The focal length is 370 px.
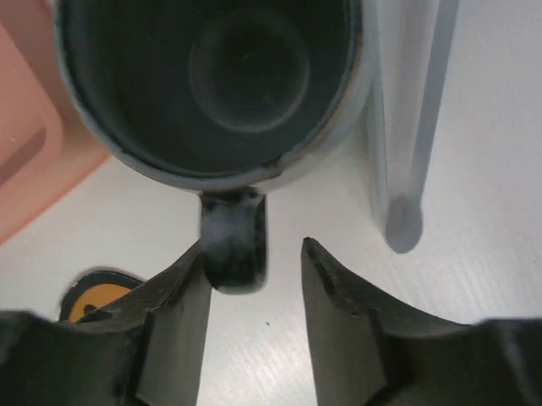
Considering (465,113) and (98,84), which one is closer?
(98,84)

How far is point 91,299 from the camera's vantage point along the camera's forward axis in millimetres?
211

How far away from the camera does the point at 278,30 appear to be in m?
0.121

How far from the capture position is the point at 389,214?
0.183m

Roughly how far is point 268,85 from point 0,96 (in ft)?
0.460

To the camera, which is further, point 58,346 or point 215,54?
point 215,54

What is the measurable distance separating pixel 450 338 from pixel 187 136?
100 mm

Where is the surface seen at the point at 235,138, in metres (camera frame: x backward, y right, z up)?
(-0.126, -0.013, 0.022)

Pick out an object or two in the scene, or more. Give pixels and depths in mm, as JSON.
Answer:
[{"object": "grey mug", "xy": [209, 85], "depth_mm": 126}]

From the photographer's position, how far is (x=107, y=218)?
199 millimetres

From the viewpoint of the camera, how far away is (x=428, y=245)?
0.184 meters

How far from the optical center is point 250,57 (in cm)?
12.5

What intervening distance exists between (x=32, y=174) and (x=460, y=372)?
0.579 ft

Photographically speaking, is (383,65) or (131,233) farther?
(131,233)

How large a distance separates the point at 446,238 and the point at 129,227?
0.166 meters

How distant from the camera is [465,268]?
7.27 inches

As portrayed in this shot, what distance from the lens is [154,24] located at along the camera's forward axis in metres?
0.112

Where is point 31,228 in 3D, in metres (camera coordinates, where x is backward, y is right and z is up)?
(-0.206, -0.138, -0.015)
